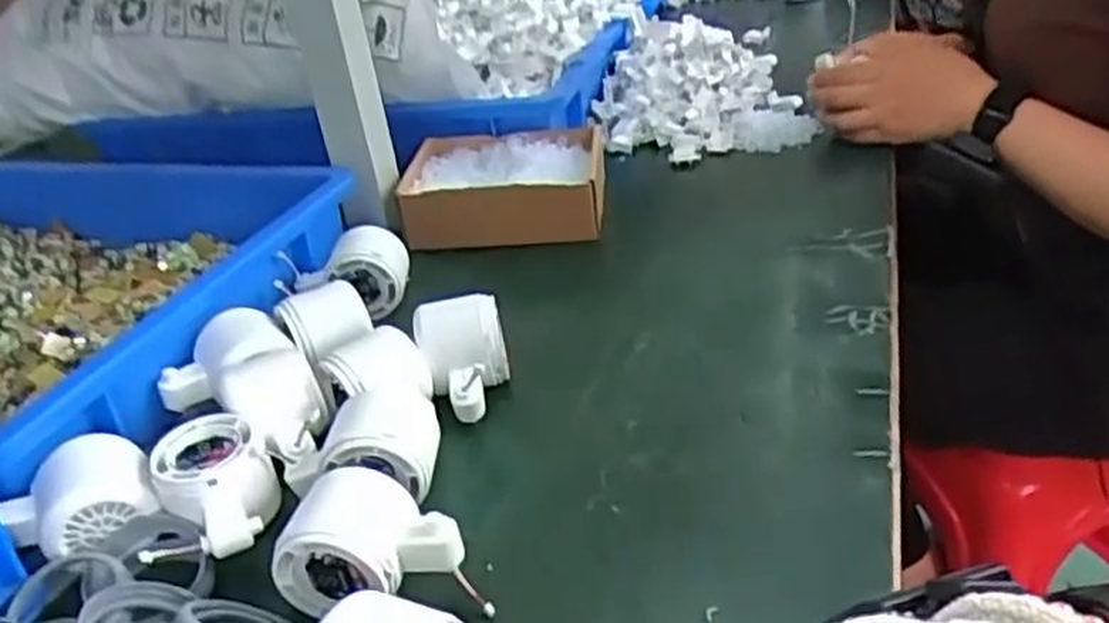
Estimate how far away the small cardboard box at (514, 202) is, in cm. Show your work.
Opposite edges: (396, 199), (605, 182)
Real span: about 18.7 cm
Span in the image = sqrt((605 - 396)^2 + (199 - 182)^2) = 210 px
Focal length: about 900 px
Depth = focal length * real span / span in the image = 900 * 18.7 / 210 = 80.1 cm
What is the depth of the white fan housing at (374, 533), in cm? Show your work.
Opposite edges: (274, 546), (464, 546)
Real span: about 9.0 cm
Span in the image = 464 - 274 = 190 px
Depth = focal length * real span / span in the image = 900 * 9.0 / 190 = 42.6 cm
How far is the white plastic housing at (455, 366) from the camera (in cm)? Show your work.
Opposite edges: (447, 298), (475, 423)
Real span: about 7.9 cm
Span in the image = sqrt((475 - 447)^2 + (423 - 298)^2) = 128 px
Depth = focal length * real span / span in the image = 900 * 7.9 / 128 = 55.5 cm
